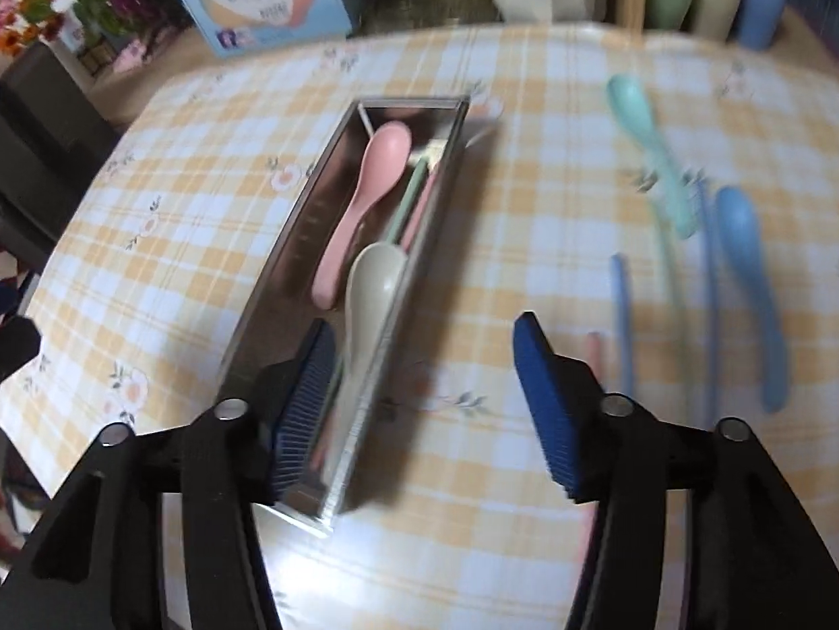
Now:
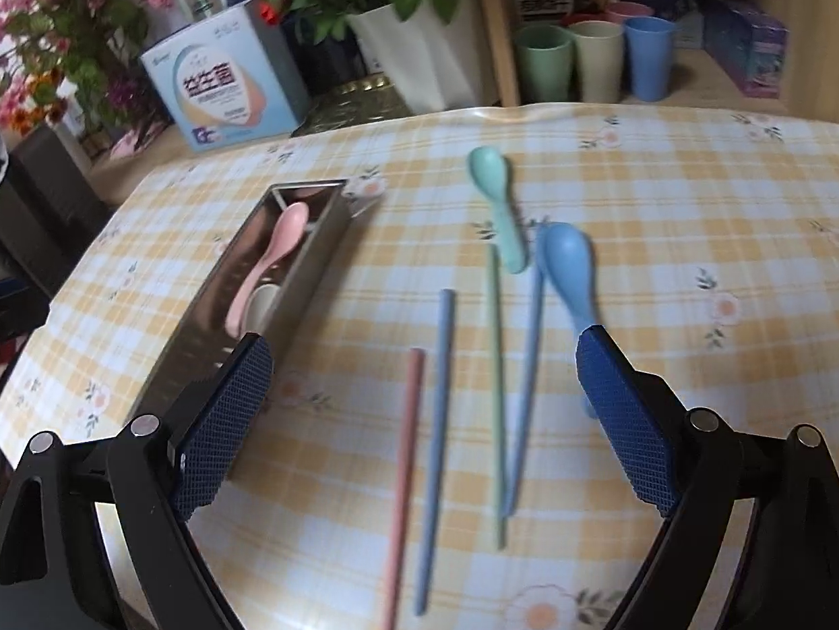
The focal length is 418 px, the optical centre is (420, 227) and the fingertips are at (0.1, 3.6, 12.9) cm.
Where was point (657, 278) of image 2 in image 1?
[807, 258]
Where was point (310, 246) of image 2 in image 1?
[436, 188]
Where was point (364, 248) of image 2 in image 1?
[493, 189]
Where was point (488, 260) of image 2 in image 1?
[652, 218]
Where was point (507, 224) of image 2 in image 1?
[669, 176]
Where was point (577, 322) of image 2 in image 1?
[758, 303]
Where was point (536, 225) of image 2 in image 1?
[691, 180]
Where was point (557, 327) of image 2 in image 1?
[734, 308]
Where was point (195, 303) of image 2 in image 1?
[273, 263]
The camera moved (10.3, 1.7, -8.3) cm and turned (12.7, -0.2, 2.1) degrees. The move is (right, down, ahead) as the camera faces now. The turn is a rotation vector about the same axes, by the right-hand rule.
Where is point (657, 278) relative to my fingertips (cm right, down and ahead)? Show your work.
Match in image 1: (807, 258)
Lens distortion: too large to triangulate
Estimated depth ≈ 27.1 cm
Right of the camera ≈ 17.5 cm
Down from the camera ≈ 3.7 cm
From the fingertips = (right, down, depth) - fingertips = (17.5, 3.7, 27.1) - (0.1, 3.6, 12.9) = (17.4, 0.1, 14.2) cm
Between the fingers? no
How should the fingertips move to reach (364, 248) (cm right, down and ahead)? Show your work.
Match in image 1: (493, 189)
Lens distortion: small
Corrected for the turn = (493, 189) rotated by (-12.7, 0.2, -2.1) degrees = (495, 279)
Disparity in x = 495 - 364 = 131 px
Pixels from centre = 495 - 420 = 75 px
Depth = (focal length × move right - pixels from centre × move ahead) / disparity = (418 × 10.3 - 75 × (-8.3)) / 131 = (4305.4 - (-622.5)) / 131 = 4927.9 / 131 = 37.6 cm
Right of the camera = (x - centre x) × depth / focal length = (364 - 420) × 37.6 / 418 = -5.0 cm
Down from the camera = (y - centre y) × depth / focal length = (248 - 227) × 37.6 / 418 = 1.9 cm
From the fingertips = (right, down, depth) - fingertips = (-5.0, 1.9, 37.6) - (0.1, 3.6, 12.9) = (-5.1, -1.7, 24.7) cm
Between the fingers? no
